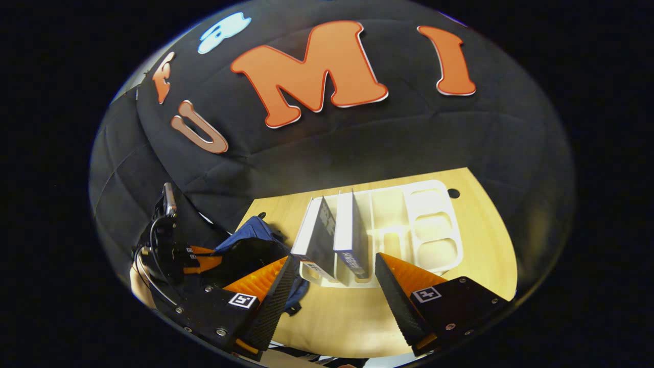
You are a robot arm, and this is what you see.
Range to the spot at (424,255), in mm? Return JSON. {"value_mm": 267}
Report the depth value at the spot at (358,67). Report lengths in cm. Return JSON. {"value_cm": 30.1}
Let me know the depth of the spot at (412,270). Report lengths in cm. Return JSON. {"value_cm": 10.4}
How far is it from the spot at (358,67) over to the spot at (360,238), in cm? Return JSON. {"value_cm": 47.4}
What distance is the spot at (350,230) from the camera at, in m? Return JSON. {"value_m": 0.282}
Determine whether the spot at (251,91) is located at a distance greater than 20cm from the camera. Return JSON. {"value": true}
